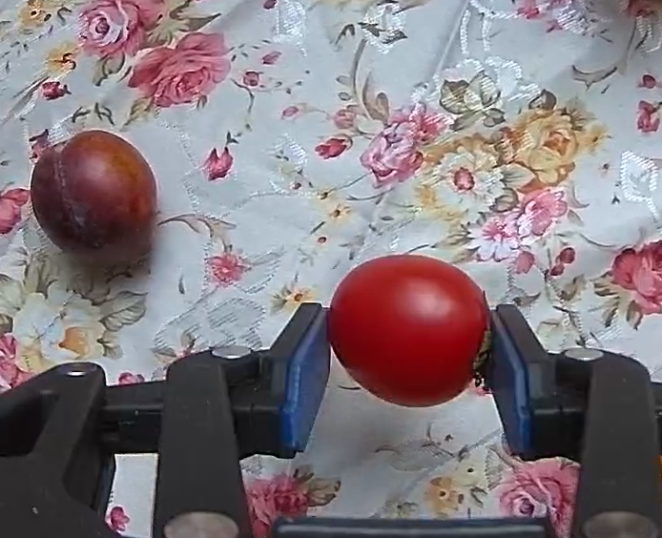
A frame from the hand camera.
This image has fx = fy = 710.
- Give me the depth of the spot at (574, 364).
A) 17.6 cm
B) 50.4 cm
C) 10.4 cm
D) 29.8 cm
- C)
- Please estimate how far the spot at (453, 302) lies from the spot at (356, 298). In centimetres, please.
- 1.9 cm
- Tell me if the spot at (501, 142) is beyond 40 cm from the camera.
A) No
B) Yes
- A)
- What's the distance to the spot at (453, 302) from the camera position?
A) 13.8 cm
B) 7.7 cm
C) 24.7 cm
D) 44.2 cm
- A)
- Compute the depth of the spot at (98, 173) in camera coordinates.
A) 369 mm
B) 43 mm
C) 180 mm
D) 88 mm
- C)
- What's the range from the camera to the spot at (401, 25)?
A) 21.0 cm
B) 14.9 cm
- A)
